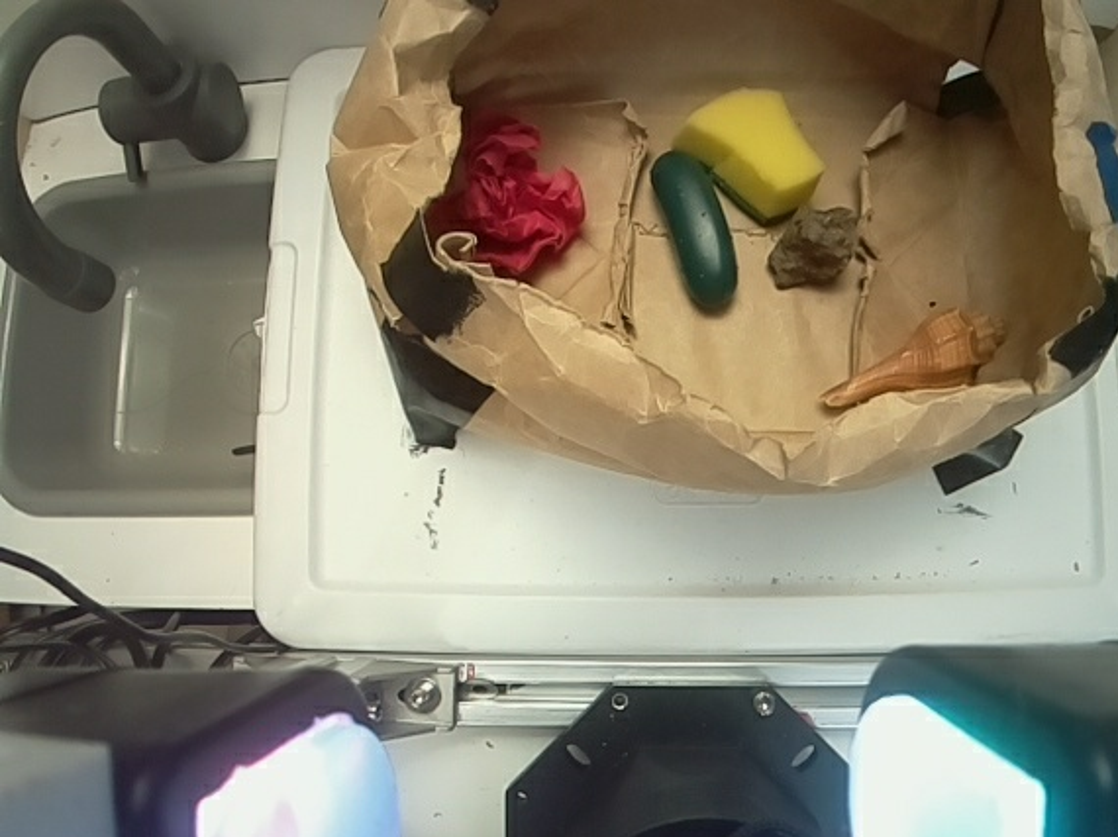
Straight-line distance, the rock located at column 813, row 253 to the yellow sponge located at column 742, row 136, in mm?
roughly 59 millimeters
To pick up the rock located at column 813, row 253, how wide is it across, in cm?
I'd say 3.4 centimeters.
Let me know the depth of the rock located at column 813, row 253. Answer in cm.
Roughly 26.9 centimeters from the viewpoint.
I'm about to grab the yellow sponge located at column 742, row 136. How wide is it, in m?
Approximately 0.041 meters.
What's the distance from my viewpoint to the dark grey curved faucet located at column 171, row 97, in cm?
The depth is 29.3 centimeters.
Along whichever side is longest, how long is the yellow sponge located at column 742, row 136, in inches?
I'd say 2.3 inches.
